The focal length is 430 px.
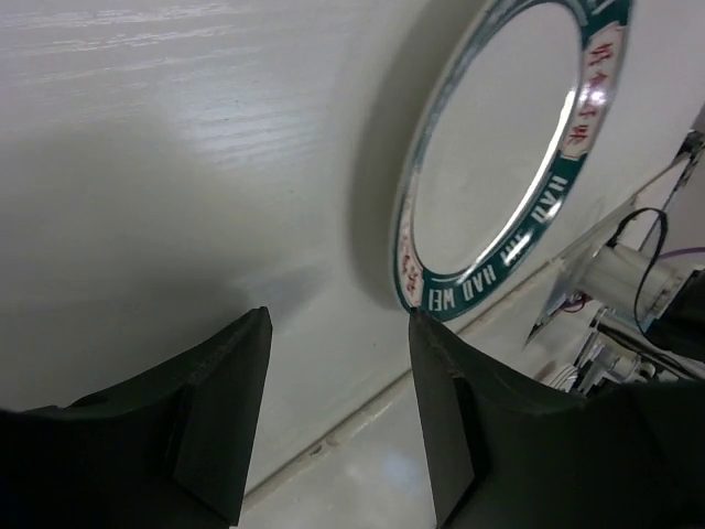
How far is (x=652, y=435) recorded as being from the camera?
3.4cm

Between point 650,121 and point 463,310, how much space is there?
305 mm

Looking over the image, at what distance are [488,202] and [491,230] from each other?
28 mm

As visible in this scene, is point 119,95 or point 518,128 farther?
point 518,128

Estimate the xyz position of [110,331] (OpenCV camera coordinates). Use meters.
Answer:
(-0.065, 0.018, 0.113)

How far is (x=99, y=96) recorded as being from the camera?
0.280 feet

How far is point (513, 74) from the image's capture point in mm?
187

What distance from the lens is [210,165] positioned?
0.360 feet

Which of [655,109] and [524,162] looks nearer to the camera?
[524,162]

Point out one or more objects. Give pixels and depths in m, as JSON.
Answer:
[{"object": "teal-rimmed plate", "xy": [496, 154], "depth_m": 0.212}, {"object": "table", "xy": [165, 165], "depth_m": 0.102}]

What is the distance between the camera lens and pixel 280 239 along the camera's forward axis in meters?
0.14

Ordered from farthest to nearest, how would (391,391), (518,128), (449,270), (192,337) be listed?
1. (391,391)
2. (449,270)
3. (518,128)
4. (192,337)

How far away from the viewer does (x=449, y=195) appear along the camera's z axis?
0.658ft

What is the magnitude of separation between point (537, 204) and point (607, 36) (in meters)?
0.10

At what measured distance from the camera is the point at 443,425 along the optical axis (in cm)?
9.6

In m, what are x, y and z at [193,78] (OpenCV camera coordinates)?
(-0.037, -0.042, 0.096)

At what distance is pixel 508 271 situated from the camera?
272 mm

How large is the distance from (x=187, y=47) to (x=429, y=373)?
0.10 meters
